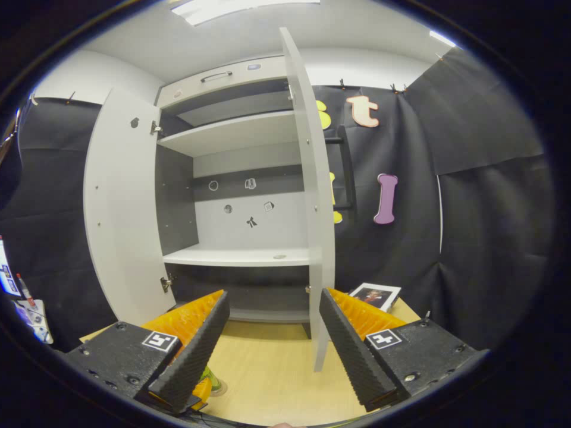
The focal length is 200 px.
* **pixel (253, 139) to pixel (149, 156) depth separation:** 170 mm
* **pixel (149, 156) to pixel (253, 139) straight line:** 365 mm
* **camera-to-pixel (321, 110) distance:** 922 mm
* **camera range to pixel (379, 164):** 890 mm
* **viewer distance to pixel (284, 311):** 528 mm
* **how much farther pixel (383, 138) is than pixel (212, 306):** 763 mm
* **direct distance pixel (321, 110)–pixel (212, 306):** 1124 mm
